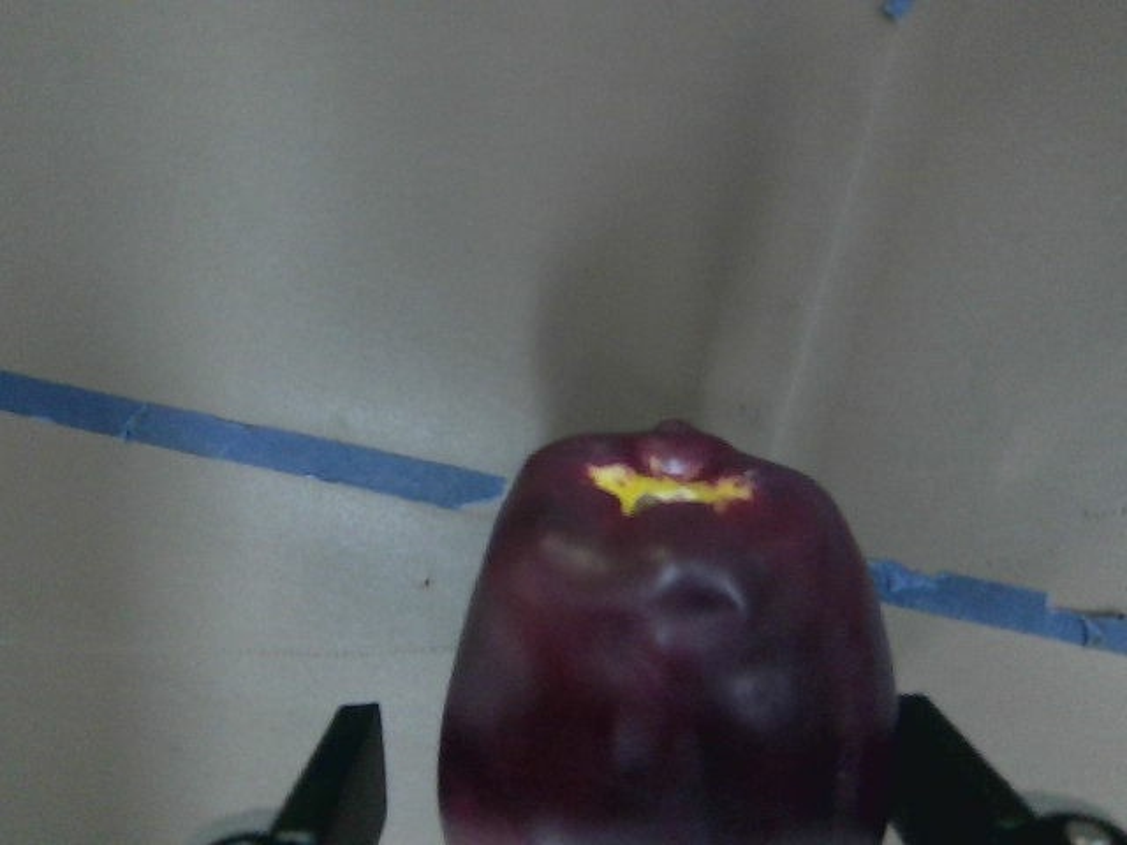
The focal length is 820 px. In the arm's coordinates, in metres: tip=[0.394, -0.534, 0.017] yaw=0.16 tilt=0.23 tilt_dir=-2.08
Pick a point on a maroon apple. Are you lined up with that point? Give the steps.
Maroon apple: at (671, 678)
Going straight down, the gripper lands at: (635, 661)
Error right in the image ≈ 0.010 m
Error up in the image ≈ 0.029 m (measured in the arm's xy plane; from this camera angle, the point appears below the landing spot)
Image right, in the arm's axes = (cos(yaw), sin(yaw)) = (cos(0.16), sin(0.16)) = (0.987, 0.159)
Image up, in the arm's axes = (-sin(yaw), cos(yaw)) = (-0.159, 0.987)
Move = error right × image right + error up × image up = 0.010 × (0.987, 0.159) + 0.029 × (-0.159, 0.987) = (0.005, 0.030) m
Goal = tip + move = (0.394, -0.534) + (0.005, 0.030) = (0.399, -0.504) m
Length of the move = √(0.005² + 0.030²) = 0.030 m
Lined up (within 0.02 m)? 0.030 ≥ 0.02, so no
